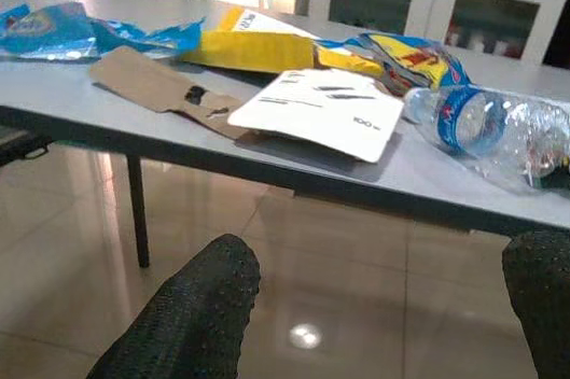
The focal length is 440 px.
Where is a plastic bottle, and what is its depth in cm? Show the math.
Position in the image: (513, 135)
Opposite edges: (478, 169), (494, 90)
Span in pixels = √((494 − 478)² + (169 − 90)²) = 81 px
True span ≈ 5.9 cm
Distance from the camera = focal length × true span ÷ span in pixels = 440 × 5.9 ÷ 81 = 32.0 cm
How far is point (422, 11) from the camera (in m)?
1.231
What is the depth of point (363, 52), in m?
0.445
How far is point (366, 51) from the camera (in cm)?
44.4
